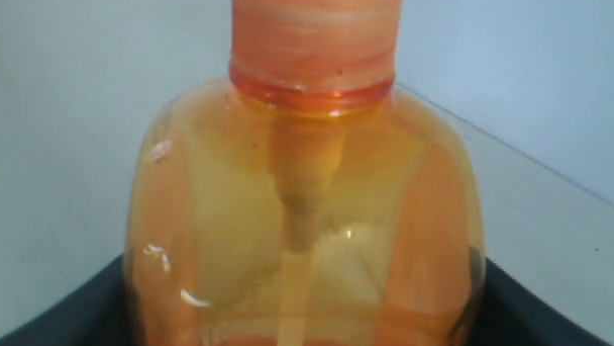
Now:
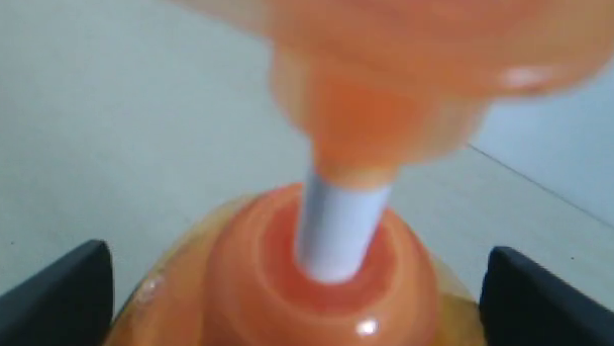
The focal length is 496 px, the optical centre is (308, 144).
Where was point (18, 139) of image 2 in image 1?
[49, 132]
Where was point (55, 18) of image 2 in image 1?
[82, 15]
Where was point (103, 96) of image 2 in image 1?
[129, 91]
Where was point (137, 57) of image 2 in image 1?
[162, 53]
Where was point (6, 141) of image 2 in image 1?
[37, 133]
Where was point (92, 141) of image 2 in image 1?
[119, 134]
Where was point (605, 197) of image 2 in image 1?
out of view
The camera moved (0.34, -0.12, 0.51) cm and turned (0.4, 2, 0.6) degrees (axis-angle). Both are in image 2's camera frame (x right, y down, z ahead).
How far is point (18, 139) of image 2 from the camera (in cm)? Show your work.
Match in image 1: (49, 132)
Lens distortion: small
With the camera's turn undone = (49, 132) rotated by (-0.4, -2, -0.6) degrees = (26, 138)
Shift in x = 26 - 18 = 8 px, too small to triangulate
Depth by eye ≈ 42.8 cm
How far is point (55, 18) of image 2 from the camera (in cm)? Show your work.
Match in image 1: (82, 15)
Lens distortion: small
With the camera's turn undone = (82, 15) rotated by (-0.4, -2, -0.6) degrees = (60, 19)
Shift in x = 60 - 55 = 5 px, too small to triangulate
Depth by eye ≈ 56.9 cm
